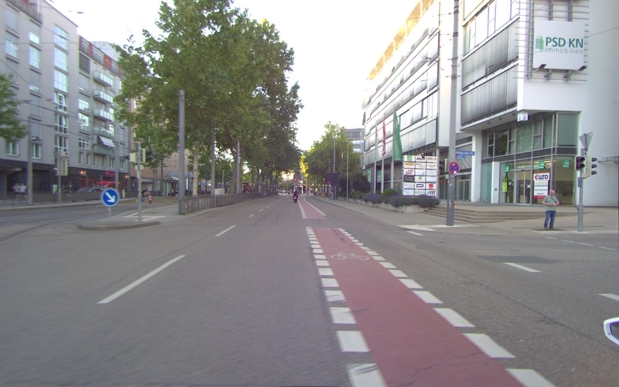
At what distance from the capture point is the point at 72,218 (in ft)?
44.2

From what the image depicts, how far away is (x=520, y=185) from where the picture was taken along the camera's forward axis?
28.2 meters

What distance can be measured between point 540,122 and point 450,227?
602 inches

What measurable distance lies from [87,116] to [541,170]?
58.7m

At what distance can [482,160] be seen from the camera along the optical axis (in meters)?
30.3

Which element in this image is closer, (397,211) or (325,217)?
(325,217)

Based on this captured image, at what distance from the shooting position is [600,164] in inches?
874

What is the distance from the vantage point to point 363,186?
44.0m

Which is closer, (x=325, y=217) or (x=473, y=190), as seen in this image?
(x=325, y=217)

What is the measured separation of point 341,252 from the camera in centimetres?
777

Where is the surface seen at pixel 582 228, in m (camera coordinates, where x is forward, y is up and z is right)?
(13.96, -1.36, 11.91)

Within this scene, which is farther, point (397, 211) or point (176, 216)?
point (397, 211)

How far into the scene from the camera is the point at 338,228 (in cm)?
1276

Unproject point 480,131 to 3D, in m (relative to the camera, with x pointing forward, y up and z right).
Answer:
(30.68, 6.00, 16.26)

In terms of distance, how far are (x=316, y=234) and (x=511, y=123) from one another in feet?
79.1

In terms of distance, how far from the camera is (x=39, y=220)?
12.7 meters

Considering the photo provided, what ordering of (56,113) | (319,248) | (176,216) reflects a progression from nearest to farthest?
(319,248) → (176,216) → (56,113)

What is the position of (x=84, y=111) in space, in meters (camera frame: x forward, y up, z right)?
(48.46, 12.43, -34.70)

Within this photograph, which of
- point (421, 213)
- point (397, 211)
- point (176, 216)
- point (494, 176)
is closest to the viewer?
point (176, 216)

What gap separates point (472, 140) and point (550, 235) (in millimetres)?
20695

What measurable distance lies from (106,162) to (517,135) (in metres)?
59.3

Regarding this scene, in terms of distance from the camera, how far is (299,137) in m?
74.5

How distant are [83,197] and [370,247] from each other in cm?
3114
